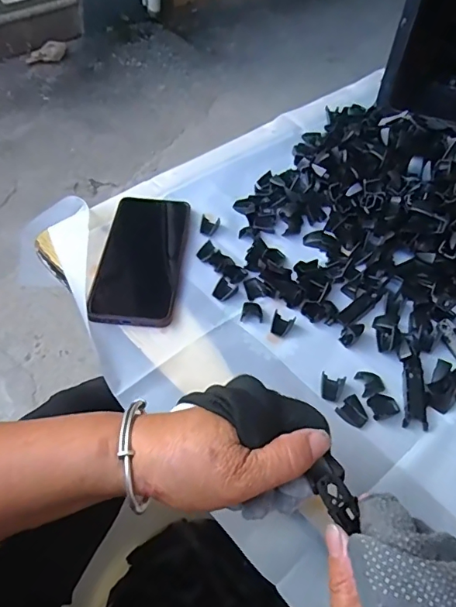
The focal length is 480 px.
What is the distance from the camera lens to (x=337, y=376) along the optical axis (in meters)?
0.401

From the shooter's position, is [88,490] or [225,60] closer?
[88,490]

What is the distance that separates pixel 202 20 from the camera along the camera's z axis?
181.7 centimetres

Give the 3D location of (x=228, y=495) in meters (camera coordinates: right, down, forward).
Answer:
(0.000, 0.099, 0.246)

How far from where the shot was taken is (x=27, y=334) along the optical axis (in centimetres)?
95.6

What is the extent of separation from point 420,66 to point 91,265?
0.575 m

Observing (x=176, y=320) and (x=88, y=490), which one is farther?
(x=176, y=320)

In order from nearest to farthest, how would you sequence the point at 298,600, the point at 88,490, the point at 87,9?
the point at 88,490 < the point at 298,600 < the point at 87,9

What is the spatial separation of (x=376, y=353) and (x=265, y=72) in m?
1.499

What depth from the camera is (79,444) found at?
26.1 cm

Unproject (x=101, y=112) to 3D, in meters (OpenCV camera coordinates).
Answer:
(-0.375, -0.565, 1.423)

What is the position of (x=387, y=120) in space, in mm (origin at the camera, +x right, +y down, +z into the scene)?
(200, -230, 603)

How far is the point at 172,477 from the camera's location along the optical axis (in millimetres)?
249

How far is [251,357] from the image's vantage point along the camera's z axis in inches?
16.12

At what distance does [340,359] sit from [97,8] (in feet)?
5.430

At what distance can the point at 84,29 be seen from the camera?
1.622 metres

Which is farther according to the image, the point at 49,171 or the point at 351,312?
the point at 49,171

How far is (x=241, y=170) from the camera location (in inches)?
22.75

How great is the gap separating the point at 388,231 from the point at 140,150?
3.388 feet

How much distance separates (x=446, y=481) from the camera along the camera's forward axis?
34.9cm

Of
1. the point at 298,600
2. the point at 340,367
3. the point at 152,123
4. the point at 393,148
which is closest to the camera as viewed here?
the point at 298,600

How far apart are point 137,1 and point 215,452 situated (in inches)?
71.19

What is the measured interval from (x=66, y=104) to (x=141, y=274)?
828 mm
